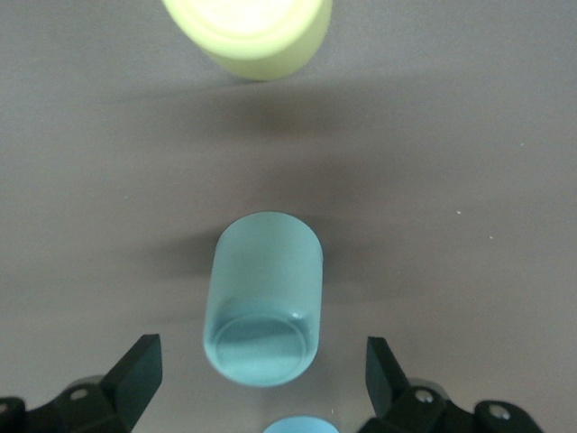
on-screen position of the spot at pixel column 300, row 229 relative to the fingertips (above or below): above
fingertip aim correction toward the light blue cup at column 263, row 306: 0.1cm left, 2.1cm up
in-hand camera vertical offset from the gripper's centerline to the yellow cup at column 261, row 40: 12.4cm up
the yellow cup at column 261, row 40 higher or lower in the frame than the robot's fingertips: higher
